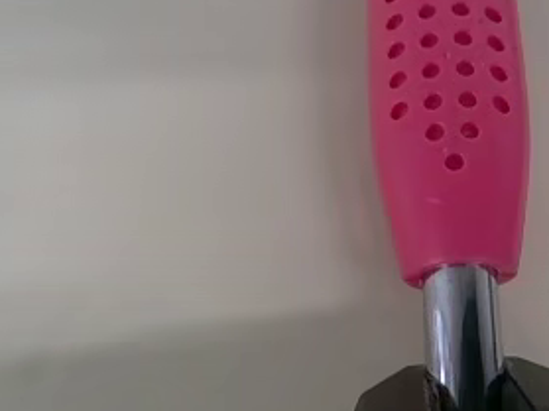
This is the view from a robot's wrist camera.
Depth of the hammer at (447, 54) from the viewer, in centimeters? Approximately 10.4 cm.
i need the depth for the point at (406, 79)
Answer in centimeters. I'd estimate 10.4 cm.
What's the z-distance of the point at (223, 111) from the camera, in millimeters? Close to 124 mm.
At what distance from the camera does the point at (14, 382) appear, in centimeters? That's 10.8 cm.
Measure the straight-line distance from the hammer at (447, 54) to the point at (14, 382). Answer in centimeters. 7.3 cm or so.
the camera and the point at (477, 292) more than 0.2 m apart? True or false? false
